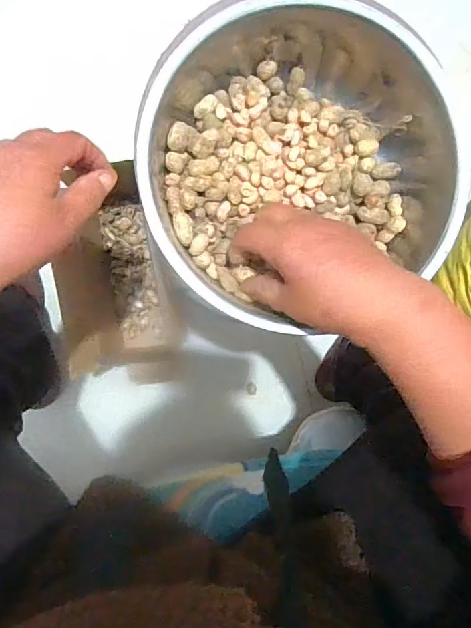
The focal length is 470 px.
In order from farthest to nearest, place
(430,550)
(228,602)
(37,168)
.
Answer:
(430,550) → (37,168) → (228,602)

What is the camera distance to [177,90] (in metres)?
0.384

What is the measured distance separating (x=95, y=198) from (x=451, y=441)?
25.5cm

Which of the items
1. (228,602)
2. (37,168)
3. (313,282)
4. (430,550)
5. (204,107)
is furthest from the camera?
(204,107)

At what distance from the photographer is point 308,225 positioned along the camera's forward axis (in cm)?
30.9

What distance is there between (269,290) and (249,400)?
1.440 ft

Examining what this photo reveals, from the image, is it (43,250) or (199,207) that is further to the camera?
(199,207)

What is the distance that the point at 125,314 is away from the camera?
716 millimetres

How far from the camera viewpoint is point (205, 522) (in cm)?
47.9

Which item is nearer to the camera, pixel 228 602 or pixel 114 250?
pixel 228 602

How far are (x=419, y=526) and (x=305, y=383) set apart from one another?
430 mm

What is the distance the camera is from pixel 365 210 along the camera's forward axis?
1.341 ft

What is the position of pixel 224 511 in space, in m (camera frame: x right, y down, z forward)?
(-0.012, 0.201, 0.488)

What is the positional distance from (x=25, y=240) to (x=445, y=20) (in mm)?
803

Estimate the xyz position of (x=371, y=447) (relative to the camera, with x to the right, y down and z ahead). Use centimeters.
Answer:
(11.9, 11.7, 41.7)

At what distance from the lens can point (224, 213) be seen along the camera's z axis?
383 millimetres

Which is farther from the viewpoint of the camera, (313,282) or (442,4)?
(442,4)

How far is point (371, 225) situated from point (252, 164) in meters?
0.120

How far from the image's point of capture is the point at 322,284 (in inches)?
11.58

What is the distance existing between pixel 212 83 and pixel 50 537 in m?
0.374

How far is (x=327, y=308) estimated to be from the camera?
0.294m

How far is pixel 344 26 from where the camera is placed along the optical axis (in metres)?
0.450

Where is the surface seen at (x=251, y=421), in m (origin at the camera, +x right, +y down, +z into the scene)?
(0.025, 0.168, 0.751)
